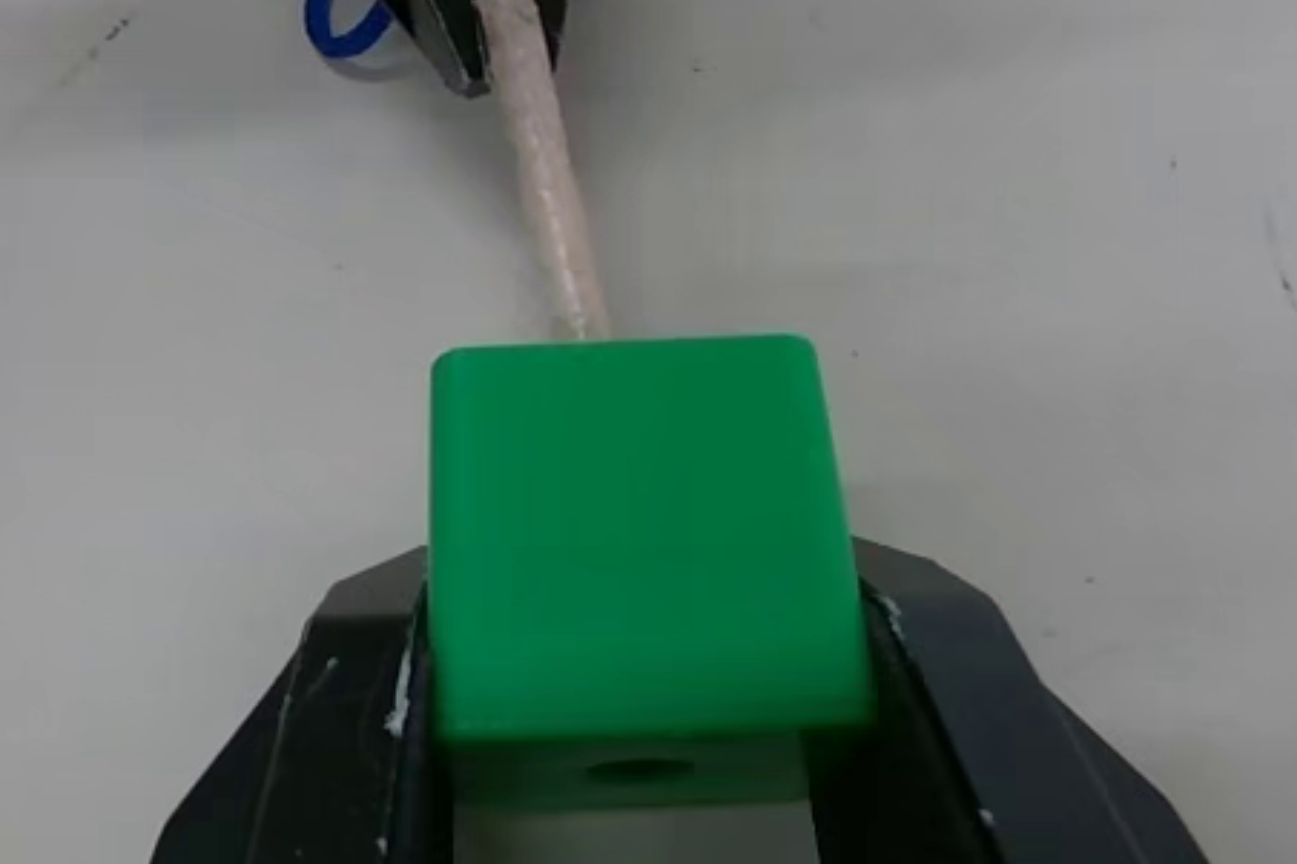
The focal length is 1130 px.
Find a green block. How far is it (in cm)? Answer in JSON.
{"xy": [647, 635], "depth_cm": 7.0}
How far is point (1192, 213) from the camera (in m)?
0.12
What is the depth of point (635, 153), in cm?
12.1
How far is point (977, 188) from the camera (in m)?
0.12
